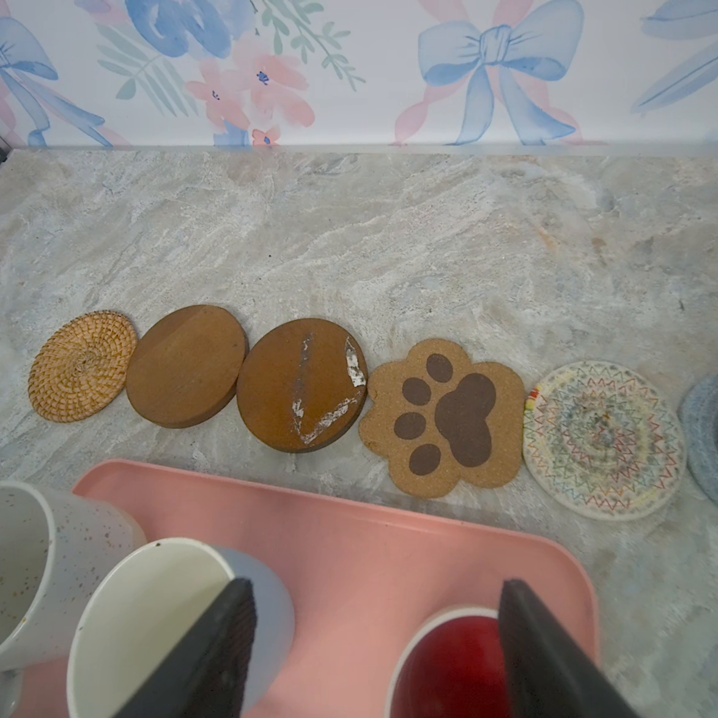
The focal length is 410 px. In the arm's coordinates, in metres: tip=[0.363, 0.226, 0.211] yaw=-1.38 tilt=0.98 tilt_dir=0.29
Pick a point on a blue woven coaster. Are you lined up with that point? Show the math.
Blue woven coaster: at (710, 420)
Going straight down, the gripper lands at: (428, 610)
Gap right in the picture ≈ 0.201 m
Gap up in the picture ≈ 0.110 m
Picture right, in the arm's axes = (cos(yaw), sin(yaw)) = (cos(-1.38), sin(-1.38)) = (0.190, -0.982)
Picture up, in the arm's axes = (-sin(yaw), cos(yaw)) = (0.982, 0.190)
Move = gap right × picture right + gap up × picture up = 0.201 × (0.190, -0.982) + 0.110 × (0.982, 0.190) = (0.146, -0.176) m
Goal = tip + move = (0.363, 0.226) + (0.146, -0.176) = (0.509, 0.050) m
Distance to move = √(0.146² + (-0.176)²) = 0.229 m
Lined up (within 0.02 m)? 0.229 ≥ 0.02, so no
